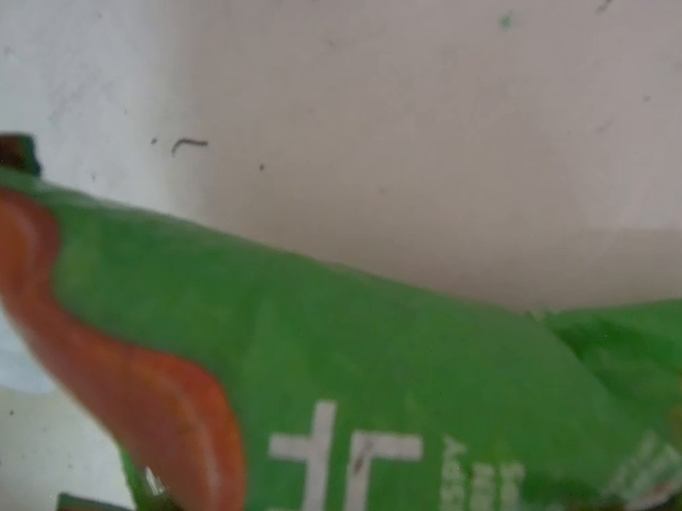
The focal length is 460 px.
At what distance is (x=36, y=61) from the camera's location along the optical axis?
0.129 meters

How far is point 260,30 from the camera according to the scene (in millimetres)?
103

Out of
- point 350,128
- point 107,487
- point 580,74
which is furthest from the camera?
point 107,487

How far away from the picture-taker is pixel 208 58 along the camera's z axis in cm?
10.9

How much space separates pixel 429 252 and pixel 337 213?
2.2 cm

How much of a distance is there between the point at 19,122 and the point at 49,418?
0.255 feet

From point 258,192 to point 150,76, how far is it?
0.035 meters

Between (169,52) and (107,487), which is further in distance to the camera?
(107,487)

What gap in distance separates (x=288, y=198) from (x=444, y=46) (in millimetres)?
46

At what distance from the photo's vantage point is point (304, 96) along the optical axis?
0.332 feet

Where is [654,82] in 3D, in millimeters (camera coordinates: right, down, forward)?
(56, -29, 72)

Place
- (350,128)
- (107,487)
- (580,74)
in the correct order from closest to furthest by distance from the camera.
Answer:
(580,74), (350,128), (107,487)

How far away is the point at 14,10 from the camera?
129mm

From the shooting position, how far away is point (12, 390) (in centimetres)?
15.7

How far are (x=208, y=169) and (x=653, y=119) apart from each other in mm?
95

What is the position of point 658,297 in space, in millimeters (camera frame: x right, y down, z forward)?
(62, 8, 77)

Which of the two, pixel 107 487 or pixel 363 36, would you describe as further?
pixel 107 487

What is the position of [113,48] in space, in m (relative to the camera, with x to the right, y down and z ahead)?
(-0.049, -0.044, 0.119)

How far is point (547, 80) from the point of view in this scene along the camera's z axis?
7.9 centimetres

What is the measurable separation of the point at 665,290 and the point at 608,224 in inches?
0.65

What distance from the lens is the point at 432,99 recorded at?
0.090 meters

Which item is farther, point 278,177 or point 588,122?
point 278,177

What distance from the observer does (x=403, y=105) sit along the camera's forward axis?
3.64 inches
